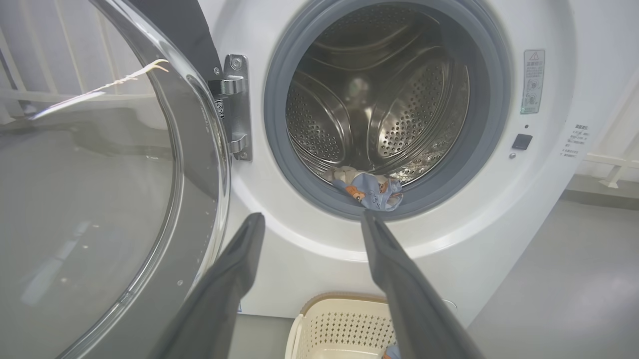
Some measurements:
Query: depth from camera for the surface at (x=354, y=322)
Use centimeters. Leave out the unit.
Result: 49.9
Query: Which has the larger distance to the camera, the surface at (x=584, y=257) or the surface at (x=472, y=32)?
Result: surface at (x=584, y=257)
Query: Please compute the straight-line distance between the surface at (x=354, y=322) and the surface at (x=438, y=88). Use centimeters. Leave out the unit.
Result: 60.4
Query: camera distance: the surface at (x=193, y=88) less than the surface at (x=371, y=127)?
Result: Yes
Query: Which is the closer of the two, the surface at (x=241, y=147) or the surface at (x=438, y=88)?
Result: surface at (x=241, y=147)
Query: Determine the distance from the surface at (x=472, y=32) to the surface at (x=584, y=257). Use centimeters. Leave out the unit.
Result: 108.2
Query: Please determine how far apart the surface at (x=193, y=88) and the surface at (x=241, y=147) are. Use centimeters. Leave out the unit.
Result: 18.8
